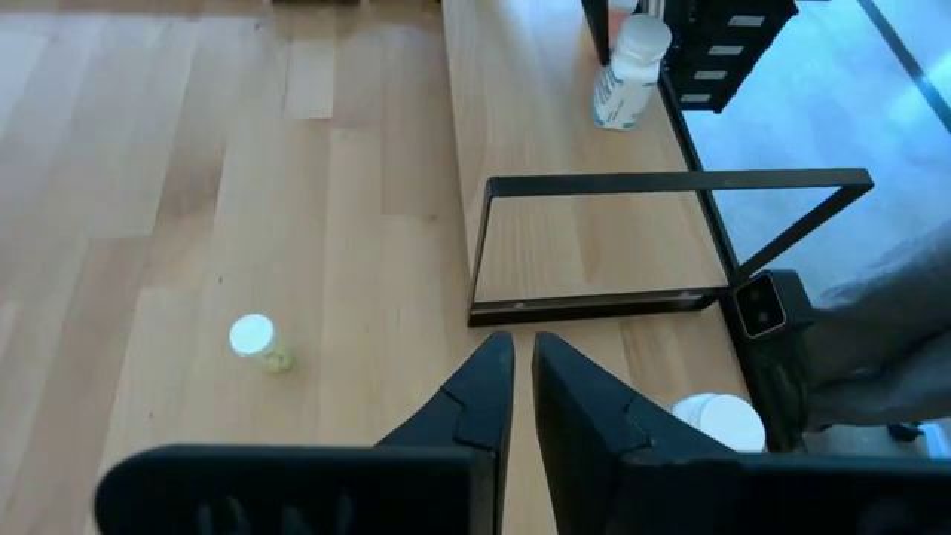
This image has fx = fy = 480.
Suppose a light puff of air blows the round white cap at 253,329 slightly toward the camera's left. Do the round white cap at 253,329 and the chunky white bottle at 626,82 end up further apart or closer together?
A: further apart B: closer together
A
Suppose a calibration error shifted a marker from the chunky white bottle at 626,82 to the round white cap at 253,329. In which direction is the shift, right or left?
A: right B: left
B
